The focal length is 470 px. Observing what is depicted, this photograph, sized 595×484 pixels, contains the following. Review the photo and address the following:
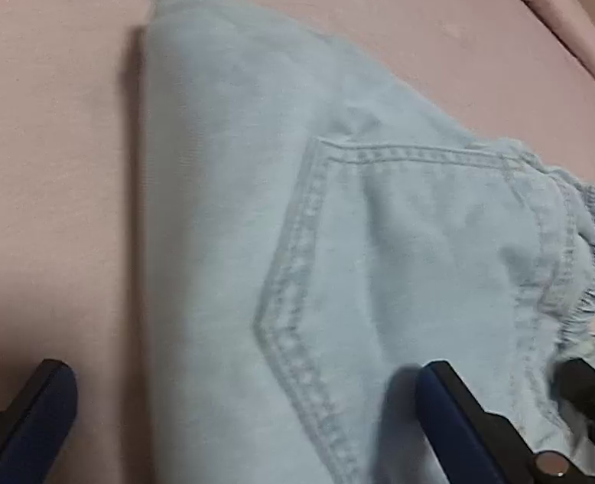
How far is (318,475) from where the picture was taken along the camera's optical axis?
107mm

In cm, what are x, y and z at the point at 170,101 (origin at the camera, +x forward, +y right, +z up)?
(12.9, -3.6, 4.1)

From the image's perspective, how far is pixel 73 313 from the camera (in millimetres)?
110

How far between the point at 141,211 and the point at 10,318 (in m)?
0.050

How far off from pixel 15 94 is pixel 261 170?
7.8cm

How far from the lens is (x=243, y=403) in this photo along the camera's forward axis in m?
0.104

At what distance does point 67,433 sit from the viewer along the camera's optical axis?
95mm

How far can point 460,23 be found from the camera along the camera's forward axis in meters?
0.401

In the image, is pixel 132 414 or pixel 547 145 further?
pixel 547 145

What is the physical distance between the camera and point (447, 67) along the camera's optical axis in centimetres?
32.7

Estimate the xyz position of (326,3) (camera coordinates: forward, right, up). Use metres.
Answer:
(0.255, 0.020, 0.141)

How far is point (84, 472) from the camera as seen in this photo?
9.6 centimetres

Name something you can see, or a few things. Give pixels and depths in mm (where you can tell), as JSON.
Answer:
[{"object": "gathered elastic waistband", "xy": [589, 267]}, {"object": "stitched back pocket", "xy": [405, 321], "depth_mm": 137}, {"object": "pants", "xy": [329, 275]}]

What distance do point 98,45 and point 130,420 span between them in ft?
0.403

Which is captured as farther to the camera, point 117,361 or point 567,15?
point 567,15

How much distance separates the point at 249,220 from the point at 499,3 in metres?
0.623

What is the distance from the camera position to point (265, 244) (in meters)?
0.119
